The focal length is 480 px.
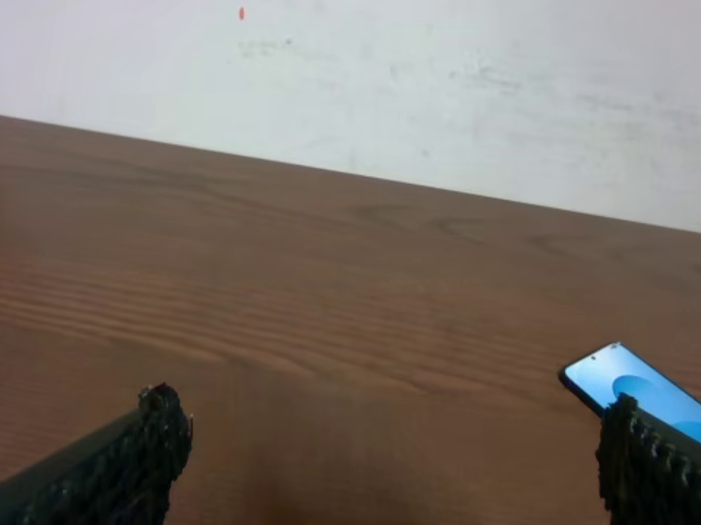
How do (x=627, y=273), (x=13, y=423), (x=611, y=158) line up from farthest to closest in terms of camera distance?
(x=611, y=158), (x=627, y=273), (x=13, y=423)

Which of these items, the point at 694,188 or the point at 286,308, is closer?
the point at 286,308

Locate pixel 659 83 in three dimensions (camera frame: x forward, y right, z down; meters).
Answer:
(0.505, 0.350, -0.203)

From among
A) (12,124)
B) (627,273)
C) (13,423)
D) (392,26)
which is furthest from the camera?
(12,124)

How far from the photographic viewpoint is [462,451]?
0.934 ft

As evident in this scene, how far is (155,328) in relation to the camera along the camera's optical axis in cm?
35.0

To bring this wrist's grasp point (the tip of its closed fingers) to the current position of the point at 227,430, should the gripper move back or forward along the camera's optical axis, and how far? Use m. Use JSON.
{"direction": "forward", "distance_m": 0.189}

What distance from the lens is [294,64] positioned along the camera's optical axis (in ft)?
1.835

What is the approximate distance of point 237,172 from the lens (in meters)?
0.585

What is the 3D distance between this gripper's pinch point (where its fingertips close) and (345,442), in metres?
0.203

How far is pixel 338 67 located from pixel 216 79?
148 millimetres

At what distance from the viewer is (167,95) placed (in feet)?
1.981

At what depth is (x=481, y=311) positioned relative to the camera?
1.324 feet

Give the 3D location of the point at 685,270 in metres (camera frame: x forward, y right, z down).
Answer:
(0.501, 0.379, 0.009)

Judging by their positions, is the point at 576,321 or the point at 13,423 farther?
the point at 576,321

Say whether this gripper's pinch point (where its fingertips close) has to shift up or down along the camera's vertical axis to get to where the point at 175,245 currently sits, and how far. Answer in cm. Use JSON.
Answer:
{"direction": "up", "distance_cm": 4.9}

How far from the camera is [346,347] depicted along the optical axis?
352 millimetres

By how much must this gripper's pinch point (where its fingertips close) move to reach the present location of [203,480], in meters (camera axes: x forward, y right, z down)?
(0.162, -0.085, 0.082)

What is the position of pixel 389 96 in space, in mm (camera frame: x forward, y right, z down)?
(560, 47, -196)

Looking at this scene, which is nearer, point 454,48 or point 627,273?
point 627,273

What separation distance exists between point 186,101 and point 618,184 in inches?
21.73

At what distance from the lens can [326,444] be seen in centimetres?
28.2

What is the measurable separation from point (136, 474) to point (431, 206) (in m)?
0.508

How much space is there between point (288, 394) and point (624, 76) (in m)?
0.498

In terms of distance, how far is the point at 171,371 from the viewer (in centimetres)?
31.8

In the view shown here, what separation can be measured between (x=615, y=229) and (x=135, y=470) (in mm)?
612

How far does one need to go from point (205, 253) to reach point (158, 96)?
28.0cm
